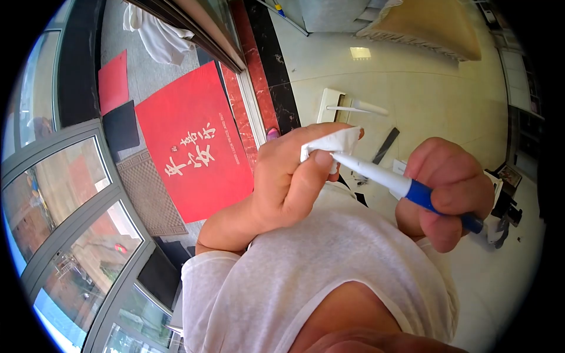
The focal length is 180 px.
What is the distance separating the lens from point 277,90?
3.591ft

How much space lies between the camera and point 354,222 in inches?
9.72

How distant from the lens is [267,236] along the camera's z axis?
0.251 metres

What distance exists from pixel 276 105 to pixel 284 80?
0.573 feet

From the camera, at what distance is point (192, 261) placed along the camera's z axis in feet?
0.810

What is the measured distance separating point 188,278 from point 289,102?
113.5 cm

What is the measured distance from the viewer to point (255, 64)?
1.017 metres

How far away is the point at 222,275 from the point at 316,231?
14.9 centimetres

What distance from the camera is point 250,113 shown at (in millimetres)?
1145

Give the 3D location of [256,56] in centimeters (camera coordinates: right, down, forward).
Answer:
(-13.2, -79.1, 99.0)

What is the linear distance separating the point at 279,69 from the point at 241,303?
1211 millimetres

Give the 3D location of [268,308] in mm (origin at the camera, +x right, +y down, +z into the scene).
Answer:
(-9, 147, 162)

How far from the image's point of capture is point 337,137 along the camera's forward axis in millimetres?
105

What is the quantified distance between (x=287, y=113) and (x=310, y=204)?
3.699 ft

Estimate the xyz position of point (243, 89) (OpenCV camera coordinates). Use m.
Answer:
(-0.216, -0.575, 1.079)

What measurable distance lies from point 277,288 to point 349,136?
0.581 feet

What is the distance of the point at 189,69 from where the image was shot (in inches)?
39.48

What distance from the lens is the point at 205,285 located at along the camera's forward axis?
0.672 feet
